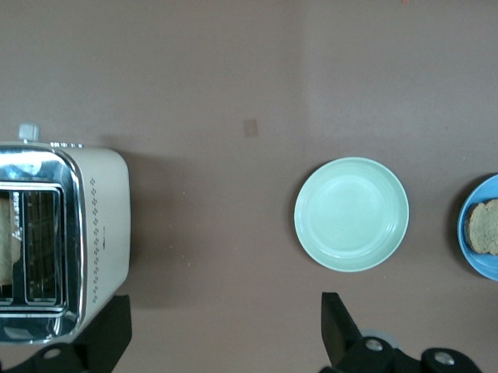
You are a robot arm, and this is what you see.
To face the toaster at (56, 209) head-on, the hand should translate 22.0 centimeters left and 0.7 centimeters up.
Horizontally, the pale green plate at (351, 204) is offset from the gripper to the right.
The approach depth from the fingertips to the toaster is about 22.0 centimeters.
The distance between the lens and the pale green plate is 56.8 centimeters.
